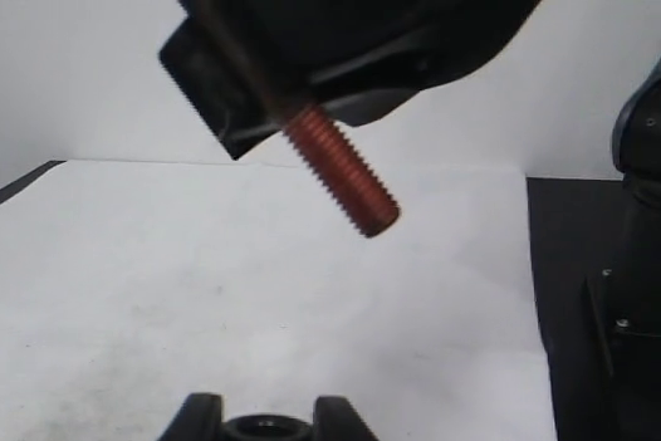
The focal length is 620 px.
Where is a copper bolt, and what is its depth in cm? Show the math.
Location: (316, 137)
Edge pixels: (298, 114), (387, 228)
Apparent size = √((387 − 298)² + (228 − 114)²) = 145 px
Physical size ≈ 2.7 cm
Distance from the camera = focal length × physical size ÷ apparent size = 620 × 2.7 ÷ 145 = 11.5 cm
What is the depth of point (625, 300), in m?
0.411
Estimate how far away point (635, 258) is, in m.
0.401
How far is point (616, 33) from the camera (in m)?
0.570
